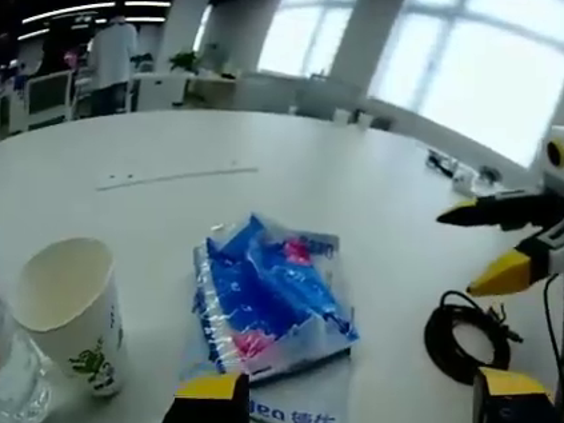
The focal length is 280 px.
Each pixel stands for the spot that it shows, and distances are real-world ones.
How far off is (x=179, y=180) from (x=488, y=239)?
1.990ft

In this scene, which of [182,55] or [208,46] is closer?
[182,55]

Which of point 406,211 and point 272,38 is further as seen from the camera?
point 272,38

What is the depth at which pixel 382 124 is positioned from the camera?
8.338 ft

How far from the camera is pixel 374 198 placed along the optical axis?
51.9 centimetres

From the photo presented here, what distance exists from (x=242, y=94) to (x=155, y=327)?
222.5 cm

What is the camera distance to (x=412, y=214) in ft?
1.607

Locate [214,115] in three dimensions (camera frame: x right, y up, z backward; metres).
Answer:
(-0.243, 0.327, -0.914)

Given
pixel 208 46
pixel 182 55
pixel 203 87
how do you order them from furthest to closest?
pixel 208 46, pixel 203 87, pixel 182 55

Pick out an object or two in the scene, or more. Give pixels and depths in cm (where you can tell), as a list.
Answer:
- blue snack packet [271, 315]: 19.7 cm
- paper cup [71, 327]
- white table [338, 194]: 49.2 cm

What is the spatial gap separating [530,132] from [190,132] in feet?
7.327

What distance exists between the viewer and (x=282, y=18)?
145.21 inches

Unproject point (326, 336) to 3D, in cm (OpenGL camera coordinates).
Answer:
(2.7, -8.1, -17.0)

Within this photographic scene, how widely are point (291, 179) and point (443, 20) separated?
2.619 metres

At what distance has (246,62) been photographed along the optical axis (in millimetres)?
4272

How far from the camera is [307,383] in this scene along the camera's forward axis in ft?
0.541

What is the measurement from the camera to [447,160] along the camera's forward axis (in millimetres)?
1161

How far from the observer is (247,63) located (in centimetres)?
426.8
